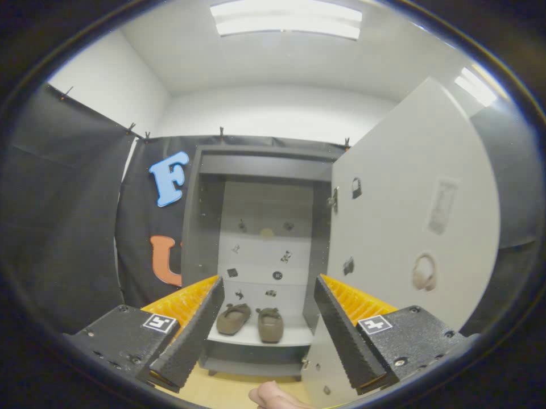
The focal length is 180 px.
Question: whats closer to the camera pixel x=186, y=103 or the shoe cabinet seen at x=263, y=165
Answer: shoe cabinet seen at x=263, y=165

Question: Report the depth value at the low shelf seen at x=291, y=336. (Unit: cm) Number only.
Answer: 44.5

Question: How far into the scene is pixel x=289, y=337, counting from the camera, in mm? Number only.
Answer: 437

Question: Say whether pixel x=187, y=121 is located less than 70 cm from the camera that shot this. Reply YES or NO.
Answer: NO.

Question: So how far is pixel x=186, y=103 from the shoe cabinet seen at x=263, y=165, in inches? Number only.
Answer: 75.7

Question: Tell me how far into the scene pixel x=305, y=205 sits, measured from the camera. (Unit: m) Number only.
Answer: 0.713

